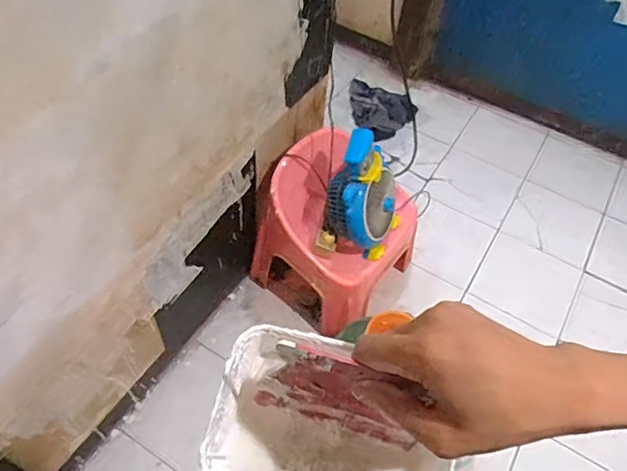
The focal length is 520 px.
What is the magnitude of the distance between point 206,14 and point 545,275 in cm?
127.7

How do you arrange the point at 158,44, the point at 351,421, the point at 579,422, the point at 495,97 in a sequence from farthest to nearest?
the point at 495,97 > the point at 158,44 > the point at 351,421 > the point at 579,422

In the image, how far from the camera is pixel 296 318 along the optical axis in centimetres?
150.0

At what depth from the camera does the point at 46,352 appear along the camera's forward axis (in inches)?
37.43

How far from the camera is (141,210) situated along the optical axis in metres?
0.972

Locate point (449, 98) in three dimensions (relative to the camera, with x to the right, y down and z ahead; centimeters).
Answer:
(50.7, -51.2, 195.5)

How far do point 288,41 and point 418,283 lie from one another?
81.5 cm

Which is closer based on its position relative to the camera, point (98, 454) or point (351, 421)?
point (351, 421)

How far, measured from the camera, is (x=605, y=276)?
64.71 inches

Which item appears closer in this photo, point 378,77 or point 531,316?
point 531,316

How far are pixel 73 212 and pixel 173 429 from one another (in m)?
0.709

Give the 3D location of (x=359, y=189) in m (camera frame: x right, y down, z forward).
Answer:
(0.106, -0.107, 1.213)

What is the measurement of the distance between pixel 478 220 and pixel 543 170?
13.96 inches

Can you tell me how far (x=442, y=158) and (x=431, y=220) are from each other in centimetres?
26.5

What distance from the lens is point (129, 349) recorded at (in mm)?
1168

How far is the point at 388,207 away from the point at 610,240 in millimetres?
917

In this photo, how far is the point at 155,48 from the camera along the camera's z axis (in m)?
0.806

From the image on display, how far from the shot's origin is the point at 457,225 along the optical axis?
1.700 meters

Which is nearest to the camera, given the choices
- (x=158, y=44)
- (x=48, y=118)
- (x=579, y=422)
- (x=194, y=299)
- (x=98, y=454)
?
(x=579, y=422)

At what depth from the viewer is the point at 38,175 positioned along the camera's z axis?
29.34 inches

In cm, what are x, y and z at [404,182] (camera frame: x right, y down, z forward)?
(30.4, -17.7, 174.8)

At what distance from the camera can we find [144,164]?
2.978 feet
